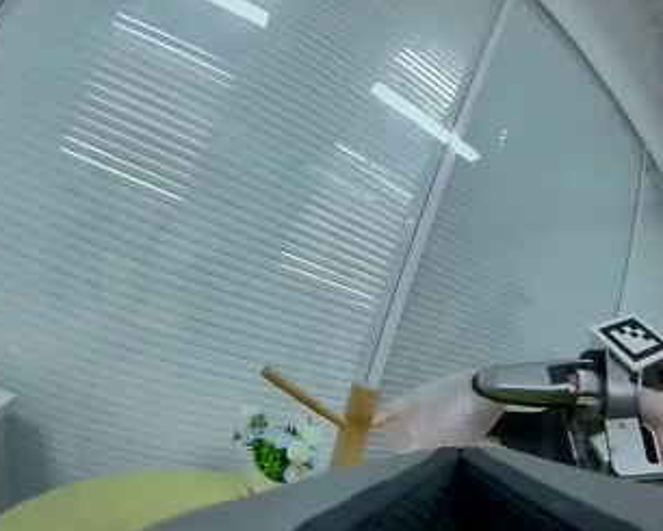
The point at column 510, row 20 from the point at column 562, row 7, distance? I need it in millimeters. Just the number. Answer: 391
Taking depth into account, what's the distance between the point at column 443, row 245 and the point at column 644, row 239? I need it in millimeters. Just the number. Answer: 1259
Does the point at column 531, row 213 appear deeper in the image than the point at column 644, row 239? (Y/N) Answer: N
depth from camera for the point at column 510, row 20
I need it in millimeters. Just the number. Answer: 858
